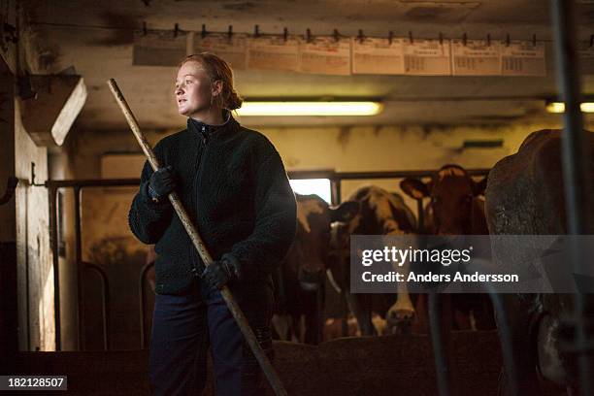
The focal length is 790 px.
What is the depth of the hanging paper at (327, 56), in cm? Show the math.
Edges: (298, 57), (350, 57)
Real size: about 37.8 cm
Size in pixels = 350 - 298 = 52 px
Depth = focal length * real size / size in pixels = 790 * 37.8 / 52 = 574.3 cm
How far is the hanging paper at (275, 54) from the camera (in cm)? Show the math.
Edges: (246, 52), (298, 55)
Real size: about 36.7 cm
Size in pixels = sqrt((298 - 246)^2 + (55 - 52)^2) = 52 px
Depth = focal length * real size / size in pixels = 790 * 36.7 / 52 = 557.6 cm
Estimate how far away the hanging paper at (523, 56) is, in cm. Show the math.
Edges: (501, 59), (545, 59)
Real size: about 33.2 cm
Size in pixels = 545 - 501 = 44 px
Depth = focal length * real size / size in pixels = 790 * 33.2 / 44 = 596.1 cm
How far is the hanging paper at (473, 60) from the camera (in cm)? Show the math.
Edges: (451, 58), (501, 58)
Real size: about 36.8 cm
Size in pixels = 501 - 451 = 50 px
Depth = focal length * real size / size in pixels = 790 * 36.8 / 50 = 581.4 cm
